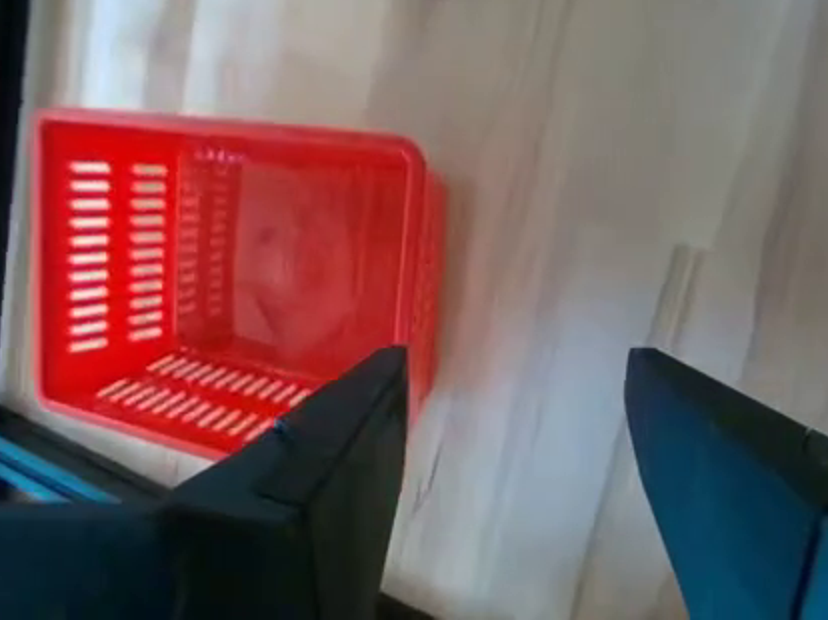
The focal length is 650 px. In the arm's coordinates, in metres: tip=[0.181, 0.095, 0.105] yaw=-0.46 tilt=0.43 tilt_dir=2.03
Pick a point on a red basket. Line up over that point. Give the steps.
Red basket: at (241, 239)
Spot straight below the gripper: (626, 289)
Offset right in the picture: about -0.159 m
Offset up in the picture: about 0.017 m
Picture right, in the arm's axes = (cos(yaw), sin(yaw)) = (cos(-0.46), sin(-0.46)) = (0.896, -0.444)
Picture up, in the arm's axes = (-sin(yaw), cos(yaw)) = (0.444, 0.896)
Move = offset right * picture right + offset up * picture up = -0.159 * (0.896, -0.444) + 0.017 * (0.444, 0.896) = (-0.135, 0.086) m
Goal = tip + move = (0.181, 0.095) + (-0.135, 0.086) = (0.046, 0.181) m
Distance to move = sqrt((-0.135)^2 + 0.086^2) = 0.160 m
Lined up before moving (within 0.02 m)? 0.160 >= 0.02, so no
